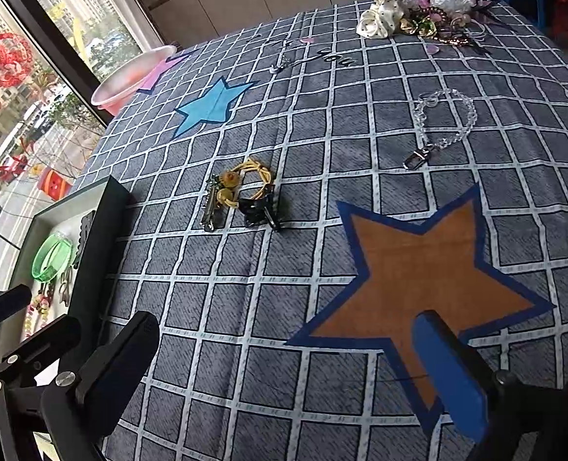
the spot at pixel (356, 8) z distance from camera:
16.3 in.
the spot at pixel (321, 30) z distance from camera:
15.4 in.
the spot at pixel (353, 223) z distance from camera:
7.9 in.
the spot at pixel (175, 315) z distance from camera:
8.4 in.
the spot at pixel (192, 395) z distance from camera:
6.9 in.
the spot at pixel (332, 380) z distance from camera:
6.1 in.
